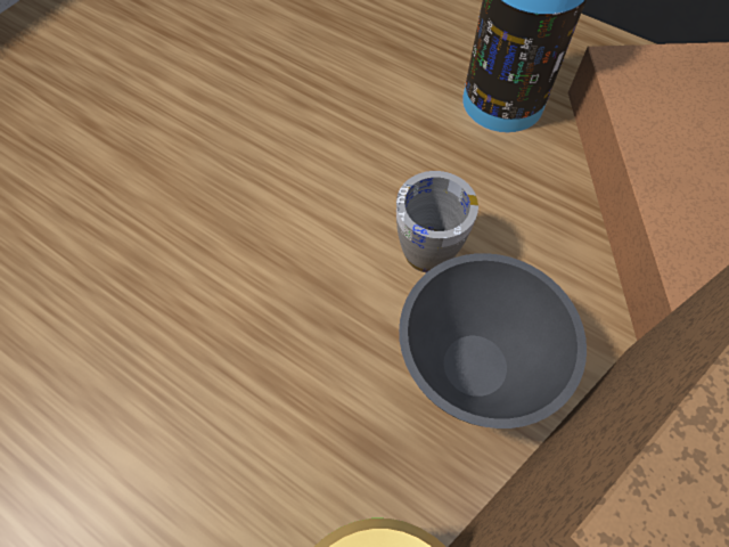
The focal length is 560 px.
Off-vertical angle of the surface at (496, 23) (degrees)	0 deg
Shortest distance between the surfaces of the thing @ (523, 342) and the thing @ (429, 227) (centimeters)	1 cm
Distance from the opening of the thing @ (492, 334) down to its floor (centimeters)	5 cm
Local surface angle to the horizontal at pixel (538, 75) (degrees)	90 deg
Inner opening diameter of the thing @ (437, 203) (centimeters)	4 cm
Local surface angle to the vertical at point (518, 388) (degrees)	31 deg
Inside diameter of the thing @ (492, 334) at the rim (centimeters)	9 cm
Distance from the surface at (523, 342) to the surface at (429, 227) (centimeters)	10 cm
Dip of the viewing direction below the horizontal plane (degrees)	62 deg
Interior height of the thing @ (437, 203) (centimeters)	5 cm
